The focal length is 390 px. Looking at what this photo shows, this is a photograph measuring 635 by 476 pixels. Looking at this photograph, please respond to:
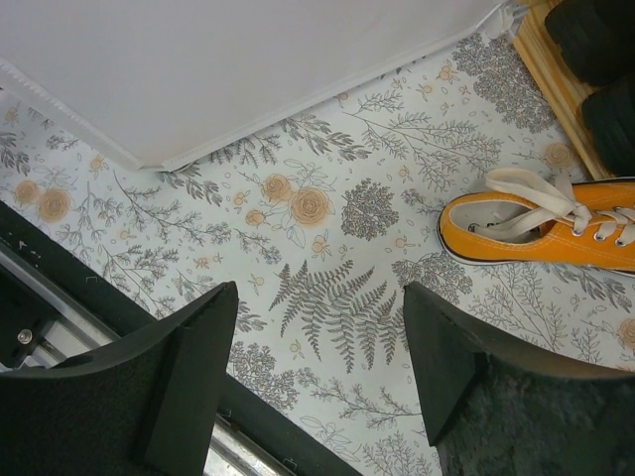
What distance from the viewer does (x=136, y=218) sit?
1.363ft

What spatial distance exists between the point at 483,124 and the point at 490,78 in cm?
5.3

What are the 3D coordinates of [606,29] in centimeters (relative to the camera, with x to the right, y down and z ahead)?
(23.9, -17.8, 32.1)

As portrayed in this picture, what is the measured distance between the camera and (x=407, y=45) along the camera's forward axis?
36.9cm

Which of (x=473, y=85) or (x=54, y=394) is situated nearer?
(x=54, y=394)

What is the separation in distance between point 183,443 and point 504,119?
1.341ft

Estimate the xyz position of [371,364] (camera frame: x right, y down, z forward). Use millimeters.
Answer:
(47, 113, 359)

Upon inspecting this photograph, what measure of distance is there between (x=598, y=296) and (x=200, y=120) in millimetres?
391

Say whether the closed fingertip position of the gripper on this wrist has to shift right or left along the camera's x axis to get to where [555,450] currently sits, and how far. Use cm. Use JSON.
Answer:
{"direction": "right", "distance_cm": 3.6}

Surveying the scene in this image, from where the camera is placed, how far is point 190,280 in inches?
15.55

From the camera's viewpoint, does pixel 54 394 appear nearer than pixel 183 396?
Yes

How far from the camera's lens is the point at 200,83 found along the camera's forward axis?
30.2 cm

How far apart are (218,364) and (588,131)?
39.6 centimetres

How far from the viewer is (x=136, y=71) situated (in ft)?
0.869

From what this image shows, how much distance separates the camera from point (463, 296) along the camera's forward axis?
36.1cm

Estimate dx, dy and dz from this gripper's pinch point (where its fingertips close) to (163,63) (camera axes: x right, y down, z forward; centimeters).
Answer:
(-10.9, -14.3, 11.8)

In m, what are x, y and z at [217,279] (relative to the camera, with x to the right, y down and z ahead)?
(-0.104, 0.037, 0.392)

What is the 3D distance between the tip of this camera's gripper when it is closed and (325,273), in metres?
0.231

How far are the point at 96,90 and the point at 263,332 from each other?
9.58 inches

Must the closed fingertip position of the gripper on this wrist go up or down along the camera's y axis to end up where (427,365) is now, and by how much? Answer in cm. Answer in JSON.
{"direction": "down", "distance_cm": 1.8}

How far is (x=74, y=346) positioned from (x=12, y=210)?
0.182 metres

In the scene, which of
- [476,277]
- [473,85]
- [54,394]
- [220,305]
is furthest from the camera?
[473,85]

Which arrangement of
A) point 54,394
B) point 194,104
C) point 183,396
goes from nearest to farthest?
1. point 54,394
2. point 183,396
3. point 194,104

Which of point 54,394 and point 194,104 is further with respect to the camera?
point 194,104

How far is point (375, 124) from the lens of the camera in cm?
40.5

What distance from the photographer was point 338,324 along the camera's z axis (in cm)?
36.9

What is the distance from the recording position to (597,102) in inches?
13.19
